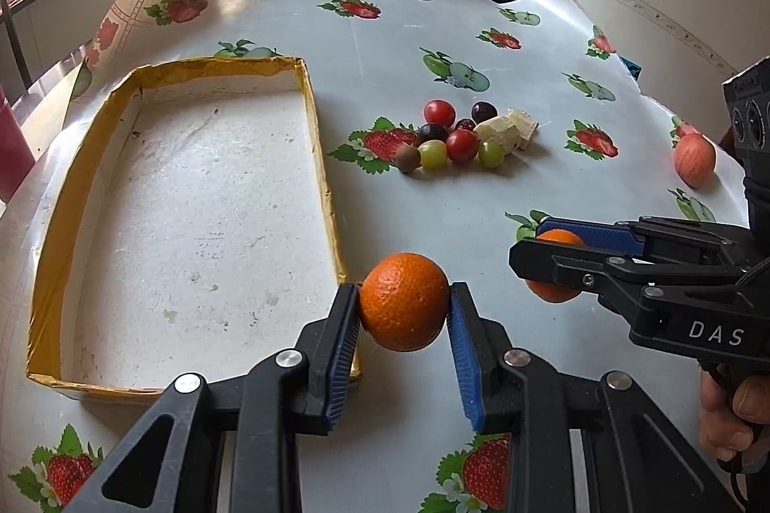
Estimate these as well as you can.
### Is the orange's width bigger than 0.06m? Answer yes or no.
No.

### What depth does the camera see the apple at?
About 0.318m.

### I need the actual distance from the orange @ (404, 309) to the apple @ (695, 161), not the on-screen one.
About 0.432m.

